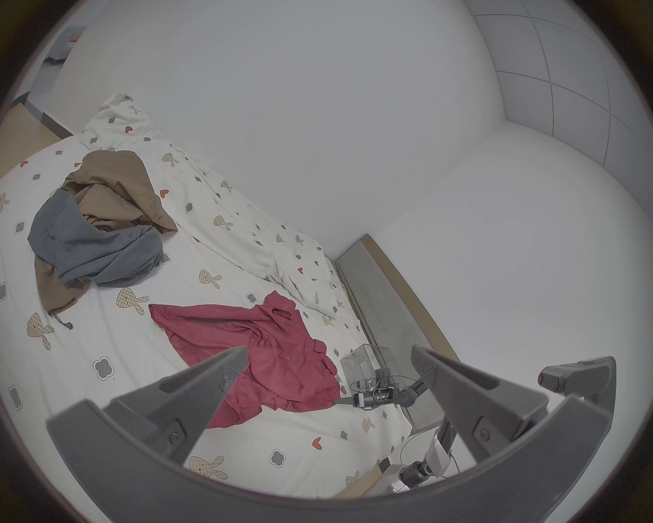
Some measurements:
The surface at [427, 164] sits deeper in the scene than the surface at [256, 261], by 20.8 inches.
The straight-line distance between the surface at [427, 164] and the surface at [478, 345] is 55.9 inches.
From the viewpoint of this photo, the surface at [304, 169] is 41.2 inches away.
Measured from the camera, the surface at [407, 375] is 34.4 inches away.
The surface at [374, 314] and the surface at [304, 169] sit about 43.0 inches from each other.
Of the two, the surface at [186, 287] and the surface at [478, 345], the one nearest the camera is the surface at [186, 287].
